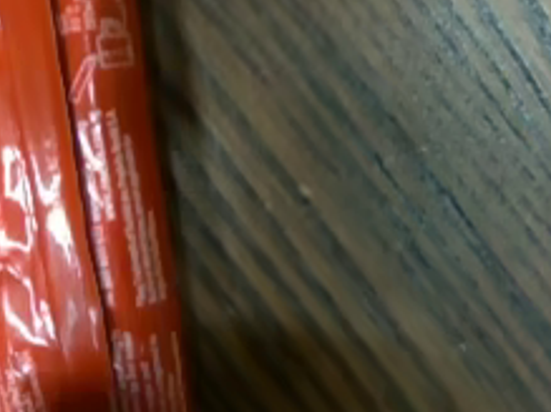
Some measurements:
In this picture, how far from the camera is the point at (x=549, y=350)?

10.7 cm

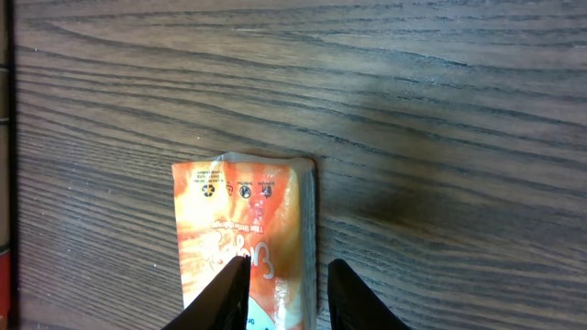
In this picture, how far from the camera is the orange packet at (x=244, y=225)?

10.5 cm

